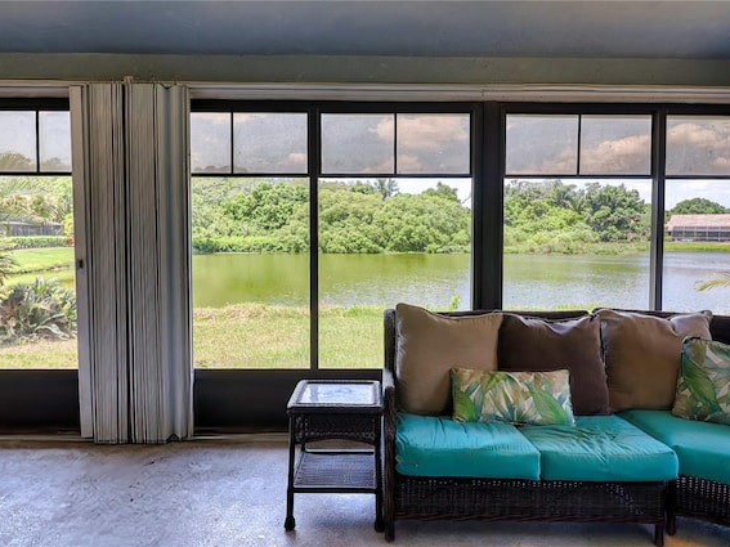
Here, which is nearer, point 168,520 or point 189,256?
point 168,520

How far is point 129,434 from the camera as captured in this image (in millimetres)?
3394

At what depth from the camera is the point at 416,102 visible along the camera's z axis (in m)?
3.49

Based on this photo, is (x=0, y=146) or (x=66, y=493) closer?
(x=66, y=493)

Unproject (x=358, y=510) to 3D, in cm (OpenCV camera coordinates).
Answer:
(-3, 120, 258)

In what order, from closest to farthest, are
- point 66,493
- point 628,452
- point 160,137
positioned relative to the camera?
point 628,452
point 66,493
point 160,137

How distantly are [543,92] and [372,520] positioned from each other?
112 inches

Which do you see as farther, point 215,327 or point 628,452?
point 215,327

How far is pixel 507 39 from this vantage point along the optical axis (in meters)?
3.26

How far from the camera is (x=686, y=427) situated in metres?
2.47

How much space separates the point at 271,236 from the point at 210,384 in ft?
3.70

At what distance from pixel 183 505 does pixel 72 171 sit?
223 cm

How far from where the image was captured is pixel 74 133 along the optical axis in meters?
3.30

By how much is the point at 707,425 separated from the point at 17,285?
4.34m

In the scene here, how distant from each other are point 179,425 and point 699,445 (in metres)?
2.97

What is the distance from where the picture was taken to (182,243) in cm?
338

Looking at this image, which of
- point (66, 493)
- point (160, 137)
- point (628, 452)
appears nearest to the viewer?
point (628, 452)

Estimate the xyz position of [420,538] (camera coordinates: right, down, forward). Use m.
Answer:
(0.25, 1.22, 2.34)

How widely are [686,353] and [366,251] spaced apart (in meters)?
1.99

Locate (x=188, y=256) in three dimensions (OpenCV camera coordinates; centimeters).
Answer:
(-119, -11, 341)

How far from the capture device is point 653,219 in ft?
11.8

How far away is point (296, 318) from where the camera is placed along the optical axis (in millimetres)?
3635

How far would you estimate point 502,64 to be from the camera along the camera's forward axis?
11.5 ft
